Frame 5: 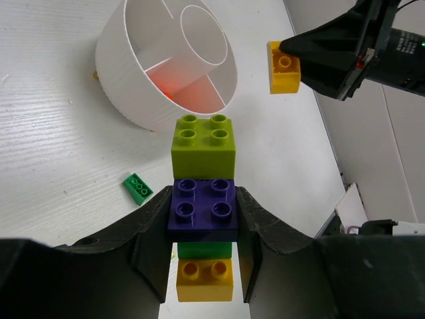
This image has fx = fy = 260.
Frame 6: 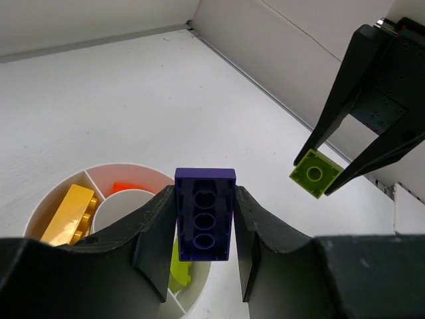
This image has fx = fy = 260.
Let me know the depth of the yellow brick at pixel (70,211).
0.204 metres
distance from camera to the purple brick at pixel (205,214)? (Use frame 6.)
0.146 metres
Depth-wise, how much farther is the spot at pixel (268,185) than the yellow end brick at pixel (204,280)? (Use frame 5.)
0.351 metres
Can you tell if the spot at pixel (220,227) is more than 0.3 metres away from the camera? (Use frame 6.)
No
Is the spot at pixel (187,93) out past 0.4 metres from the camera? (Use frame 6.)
Yes
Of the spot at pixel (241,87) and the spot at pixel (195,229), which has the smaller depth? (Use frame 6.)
The spot at pixel (195,229)
